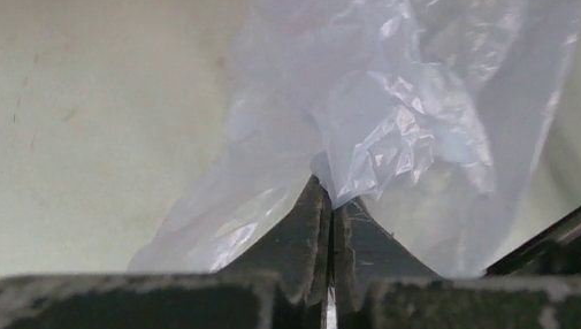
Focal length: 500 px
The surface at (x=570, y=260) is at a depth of 509 mm.
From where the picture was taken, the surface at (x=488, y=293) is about 33 mm away.
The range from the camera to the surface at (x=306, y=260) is 85 mm.
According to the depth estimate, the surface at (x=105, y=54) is 394 mm from the camera.
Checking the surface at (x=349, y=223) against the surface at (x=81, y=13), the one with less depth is the surface at (x=349, y=223).
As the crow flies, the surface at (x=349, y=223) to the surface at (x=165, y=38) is 349 mm.
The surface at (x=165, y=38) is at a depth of 411 mm.
